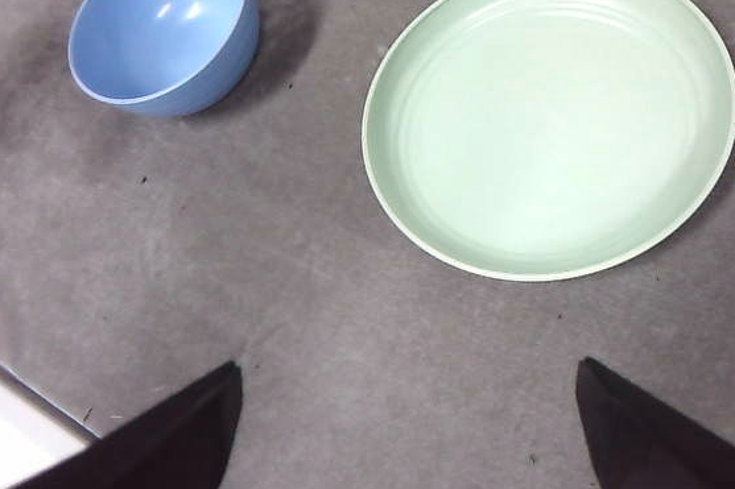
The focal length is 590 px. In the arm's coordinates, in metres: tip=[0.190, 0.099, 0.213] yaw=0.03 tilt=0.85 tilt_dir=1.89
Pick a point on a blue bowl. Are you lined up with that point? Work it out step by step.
Blue bowl: at (165, 23)
Going straight down, the gripper lands at: (532, 457)
Offset right in the picture ≈ -0.241 m
Offset up in the picture ≈ 0.307 m
Picture right, in the arm's axes = (cos(yaw), sin(yaw)) = (cos(0.03), sin(0.03)) = (1.000, 0.030)
Picture up, in the arm's axes = (-sin(yaw), cos(yaw)) = (-0.030, 1.000)
Move = offset right × picture right + offset up × picture up = -0.241 × (1.000, 0.030) + 0.307 × (-0.030, 1.000) = (-0.250, 0.300) m
Goal = tip + move = (0.190, 0.099) + (-0.250, 0.300) = (-0.060, 0.399) m
Length of the move = √((-0.250)² + 0.300²) = 0.391 m
Lined up (within 0.02 m)? 0.391 ≥ 0.02, so no
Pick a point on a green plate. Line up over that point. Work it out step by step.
Green plate: at (550, 119)
Going straight down, the gripper lands at: (532, 457)
Offset right in the picture ≈ 0.028 m
Offset up in the picture ≈ 0.186 m
Picture right, in the arm's axes = (cos(yaw), sin(yaw)) = (cos(0.03), sin(0.03)) = (1.000, 0.030)
Picture up, in the arm's axes = (-sin(yaw), cos(yaw)) = (-0.030, 1.000)
Move = offset right × picture right + offset up × picture up = 0.028 × (1.000, 0.030) + 0.186 × (-0.030, 1.000) = (0.022, 0.187) m
Goal = tip + move = (0.190, 0.099) + (0.022, 0.187) = (0.212, 0.286) m
Length of the move = √(0.022² + 0.187²) = 0.188 m
Lined up already (within 0.02 m)? 0.188 ≥ 0.02, so no
